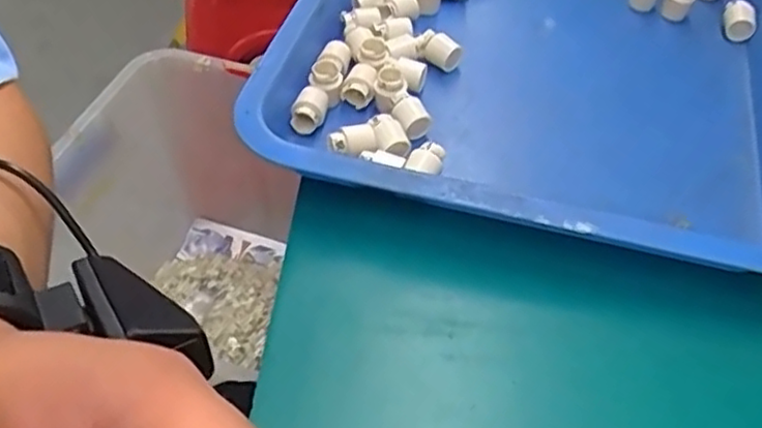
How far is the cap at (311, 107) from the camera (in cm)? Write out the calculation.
Opposite edges: (308, 85), (308, 135)
Physical size ≈ 3.1 cm
Apparent size = 135 − 85 = 50 px
Focal length ≈ 700 px
Depth = focal length × physical size / apparent size = 700 × 3.1 / 50 = 43.4 cm
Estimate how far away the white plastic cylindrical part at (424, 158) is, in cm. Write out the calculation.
Opposite edges: (405, 161), (442, 168)
Physical size ≈ 2.2 cm
Apparent size = √((442 − 405)² + (168 − 161)²) = 38 px
Depth = focal length × physical size / apparent size = 700 × 2.2 / 38 = 40.5 cm
